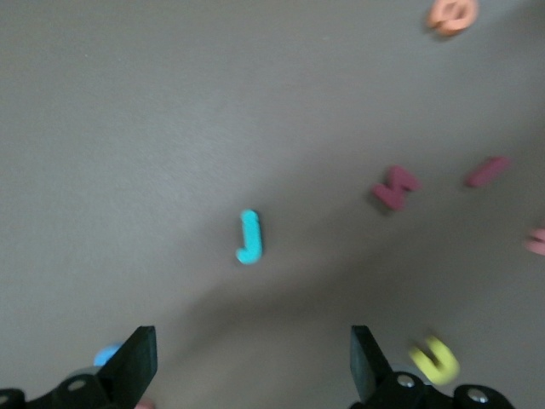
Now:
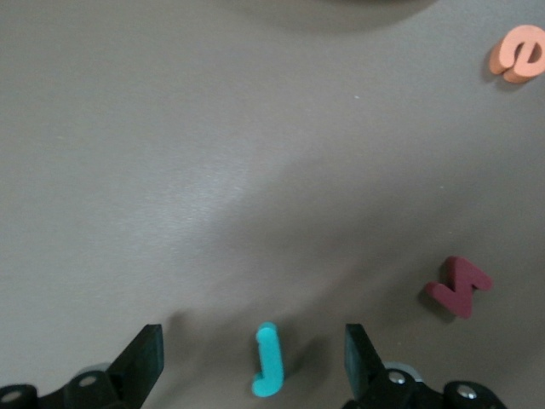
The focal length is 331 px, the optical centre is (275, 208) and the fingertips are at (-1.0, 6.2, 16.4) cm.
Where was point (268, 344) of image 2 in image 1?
[250, 224]
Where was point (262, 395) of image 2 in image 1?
[246, 262]
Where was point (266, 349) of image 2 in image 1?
[248, 228]
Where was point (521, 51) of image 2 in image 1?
[452, 9]
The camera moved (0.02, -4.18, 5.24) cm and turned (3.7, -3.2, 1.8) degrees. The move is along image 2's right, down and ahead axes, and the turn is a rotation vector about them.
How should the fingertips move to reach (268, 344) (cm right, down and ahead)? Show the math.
Match in image 1: (250, 224)
Lens distortion: small
With the camera's turn undone = (250, 224) rotated by (-3.7, 3.2, -1.8) degrees = (269, 246)
Disparity in y = 246 - 344 = -98 px
Pixels from centre = 246 - 208 = 38 px
Depth = (focal length * move down - pixels from centre * move ahead) / disparity = (331 * (-4.18) - 38 * 5.24) / (-98) = (-1383.58 - 199.12) / (-98) = -1582.7 / (-98) = 16.2 cm
Right of the camera = (x - centre x) * depth / focal length = (268 - 275) * 16.2 / 331 = -0.3 cm
Down from the camera = (y - centre y) * depth / focal length = (344 - 208) * 16.2 / 331 = 6.7 cm
From the fingertips = (right, down, depth) - fingertips = (-0.3, 6.7, 16.2) - (-1.0, 6.2, 16.4) = (0.7, 0.5, -0.2) cm
Would closing now pinch that exact spot? yes
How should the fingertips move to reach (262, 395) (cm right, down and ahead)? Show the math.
Match in image 1: (246, 262)
Lens distortion: small
With the camera's turn undone = (246, 262) rotated by (-3.7, 3.2, -1.8) degrees = (266, 285)
Disparity in y = 285 - 395 = -110 px
Pixels from centre = 285 - 208 = 77 px
Depth = (focal length * move down - pixels from centre * move ahead) / disparity = (331 * (-4.18) - 77 * 5.24) / (-110) = (-1383.58 - 403.48) / (-110) = -1787.06 / (-110) = 16.2 cm
Right of the camera ~ -0.6 cm
Down from the camera ~ 9.3 cm
From the fingertips = (right, down, depth) - fingertips = (-0.6, 9.3, 16.2) - (-1.0, 6.2, 16.4) = (0.4, 3.1, -0.2) cm
Would closing now pinch that exact spot? no
